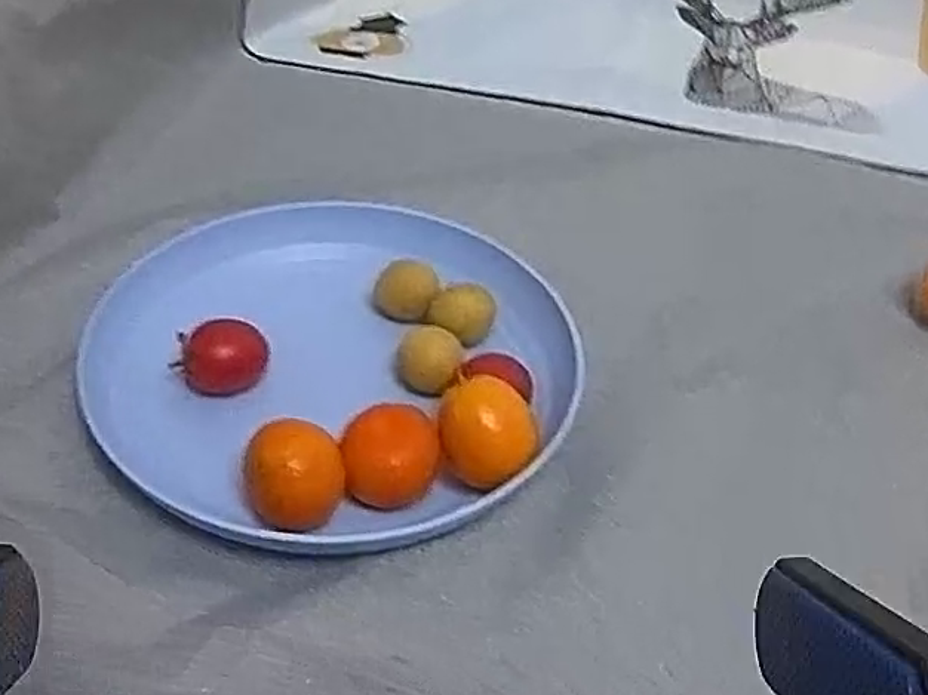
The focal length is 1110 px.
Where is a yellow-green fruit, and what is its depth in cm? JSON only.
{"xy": [463, 308], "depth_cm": 45.6}
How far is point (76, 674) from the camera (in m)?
0.33
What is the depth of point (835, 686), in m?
0.10
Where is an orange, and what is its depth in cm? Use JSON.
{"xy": [389, 449], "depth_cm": 38.2}
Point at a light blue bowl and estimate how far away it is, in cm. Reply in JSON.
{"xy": [289, 268], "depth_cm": 49.2}
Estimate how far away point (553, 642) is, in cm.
34.6
